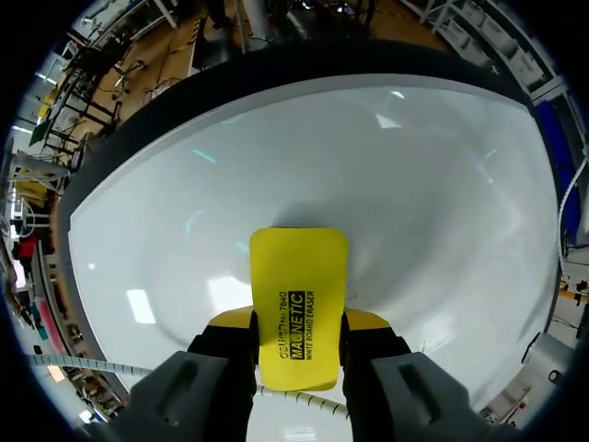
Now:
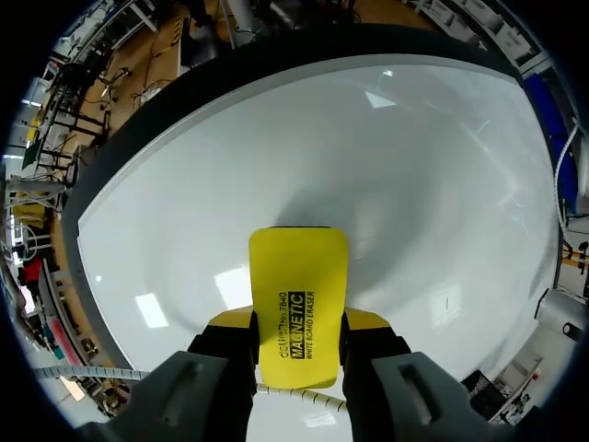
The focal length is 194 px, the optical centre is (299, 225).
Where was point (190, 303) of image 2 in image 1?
[178, 305]
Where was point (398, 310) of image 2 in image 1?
hidden
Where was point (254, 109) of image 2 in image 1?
[260, 119]
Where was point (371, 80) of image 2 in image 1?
[382, 99]
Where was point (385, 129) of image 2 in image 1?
[391, 152]
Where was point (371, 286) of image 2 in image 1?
hidden
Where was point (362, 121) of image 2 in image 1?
[368, 142]
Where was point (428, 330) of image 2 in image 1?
hidden
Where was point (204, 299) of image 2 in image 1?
[192, 304]
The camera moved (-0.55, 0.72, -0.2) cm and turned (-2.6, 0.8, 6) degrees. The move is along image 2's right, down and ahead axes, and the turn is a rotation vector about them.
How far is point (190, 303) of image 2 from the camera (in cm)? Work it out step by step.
Match in image 1: (178, 305)
Lens distortion: too large to triangulate
Depth by eye ≈ 14.4 cm
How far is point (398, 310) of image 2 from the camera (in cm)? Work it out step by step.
Match in image 1: hidden, so can't triangulate
Depth by eye ≈ 13.5 cm
